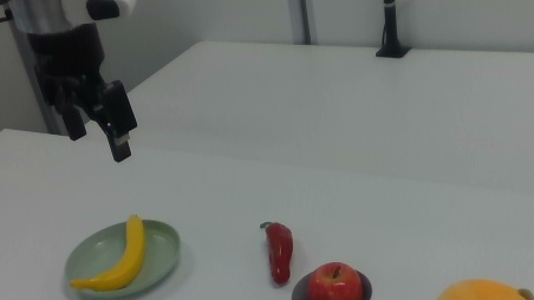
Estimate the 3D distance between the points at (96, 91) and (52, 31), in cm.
8.5
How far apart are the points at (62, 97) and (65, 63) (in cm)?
7.6
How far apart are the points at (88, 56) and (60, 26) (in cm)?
4.8
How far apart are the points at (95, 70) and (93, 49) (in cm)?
2.4
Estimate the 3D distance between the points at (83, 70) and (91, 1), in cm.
8.1
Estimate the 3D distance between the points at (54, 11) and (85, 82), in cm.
8.9
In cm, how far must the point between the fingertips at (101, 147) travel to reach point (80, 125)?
4.7
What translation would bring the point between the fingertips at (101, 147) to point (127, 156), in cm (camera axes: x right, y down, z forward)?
3.9, 1.3, -2.7
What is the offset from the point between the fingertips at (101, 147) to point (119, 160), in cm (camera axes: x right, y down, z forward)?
3.2, 1.8, -3.4
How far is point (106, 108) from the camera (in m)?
0.800
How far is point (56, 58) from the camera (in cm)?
78.0
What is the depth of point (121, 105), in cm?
80.8
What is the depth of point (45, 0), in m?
0.736
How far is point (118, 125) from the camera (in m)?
0.811
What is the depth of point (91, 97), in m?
0.816
